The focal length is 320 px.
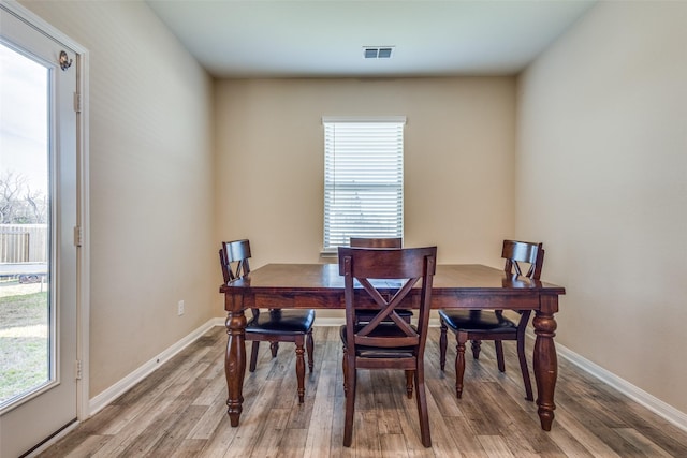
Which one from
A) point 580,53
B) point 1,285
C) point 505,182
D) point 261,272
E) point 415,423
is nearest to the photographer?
point 1,285

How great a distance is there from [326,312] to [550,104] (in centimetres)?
290

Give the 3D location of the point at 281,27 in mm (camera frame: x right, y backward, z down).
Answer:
(-497, -2559, -1623)

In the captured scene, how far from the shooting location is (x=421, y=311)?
1.51 meters

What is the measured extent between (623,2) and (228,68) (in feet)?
10.5

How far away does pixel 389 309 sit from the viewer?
1482 mm

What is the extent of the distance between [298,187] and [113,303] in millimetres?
1972

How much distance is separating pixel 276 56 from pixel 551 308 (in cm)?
297

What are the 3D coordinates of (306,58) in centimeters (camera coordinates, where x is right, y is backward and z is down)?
(-35, -302, -162)

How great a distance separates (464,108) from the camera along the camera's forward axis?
3400 millimetres

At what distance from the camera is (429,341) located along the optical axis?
2.96m

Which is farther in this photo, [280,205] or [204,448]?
[280,205]

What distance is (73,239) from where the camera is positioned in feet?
5.45

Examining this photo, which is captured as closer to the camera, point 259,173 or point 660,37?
point 660,37

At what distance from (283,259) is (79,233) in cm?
191

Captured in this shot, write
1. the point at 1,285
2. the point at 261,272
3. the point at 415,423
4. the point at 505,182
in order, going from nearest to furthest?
the point at 1,285 < the point at 415,423 < the point at 261,272 < the point at 505,182

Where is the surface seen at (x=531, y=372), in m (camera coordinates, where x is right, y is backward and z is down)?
(1.33, -2.25, 1.02)

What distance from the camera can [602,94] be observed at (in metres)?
2.26

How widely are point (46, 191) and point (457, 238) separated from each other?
3268 mm

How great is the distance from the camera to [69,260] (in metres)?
1.64

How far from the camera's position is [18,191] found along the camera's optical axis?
4.66 ft

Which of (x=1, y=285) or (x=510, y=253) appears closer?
(x=1, y=285)

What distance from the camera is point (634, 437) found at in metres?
1.58
